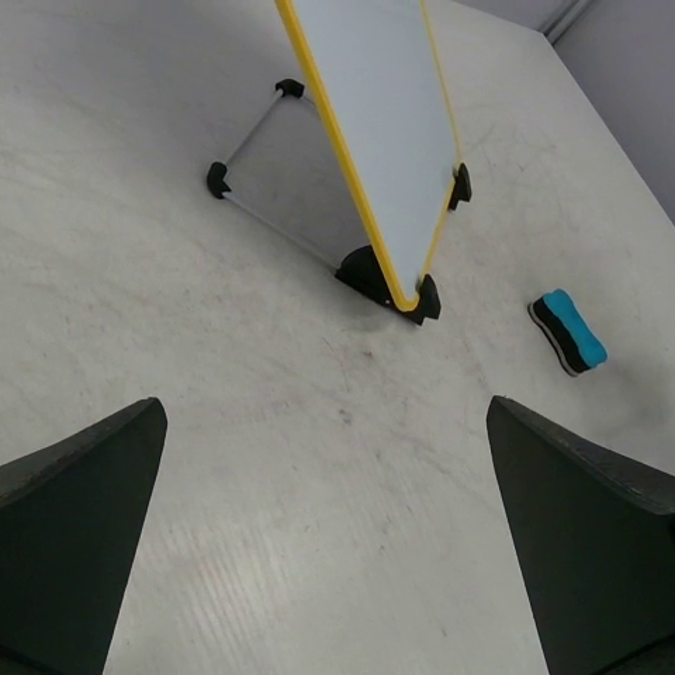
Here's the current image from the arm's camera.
Guess how far the blue eraser at 554,312 is from the lens. (in m) A rough figure will do.
0.46 m
Operator check: the blue eraser at 554,312 left or right of TCP?
right
Fingertips to the whiteboard at 366,55: how far? (in m) A rough figure will do.
0.25 m
